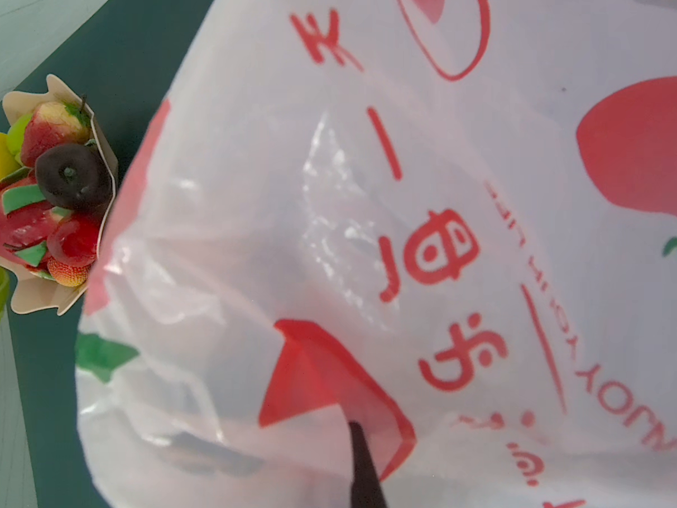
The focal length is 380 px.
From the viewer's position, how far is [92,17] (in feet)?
1.601

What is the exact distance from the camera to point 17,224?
0.370 metres

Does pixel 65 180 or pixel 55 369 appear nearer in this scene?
pixel 65 180

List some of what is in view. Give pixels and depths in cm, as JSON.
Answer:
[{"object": "peach scalloped dish", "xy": [39, 300], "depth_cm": 41.5}]

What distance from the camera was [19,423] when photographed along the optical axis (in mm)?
588

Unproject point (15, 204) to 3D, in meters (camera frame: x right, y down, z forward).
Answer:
(-0.321, -0.047, 0.367)

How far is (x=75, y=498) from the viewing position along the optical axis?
1.740 ft

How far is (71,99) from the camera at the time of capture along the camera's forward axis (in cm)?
39.1

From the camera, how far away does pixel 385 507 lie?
0.070 metres

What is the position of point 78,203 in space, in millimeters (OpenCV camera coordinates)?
(-248, -46, 352)

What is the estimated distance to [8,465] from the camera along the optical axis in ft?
1.863

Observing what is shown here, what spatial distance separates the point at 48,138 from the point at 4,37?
0.790 feet

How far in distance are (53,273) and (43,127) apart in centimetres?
14.2

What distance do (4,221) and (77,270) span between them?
0.264ft

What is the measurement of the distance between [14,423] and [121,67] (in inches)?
20.75

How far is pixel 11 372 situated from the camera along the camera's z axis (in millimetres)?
590
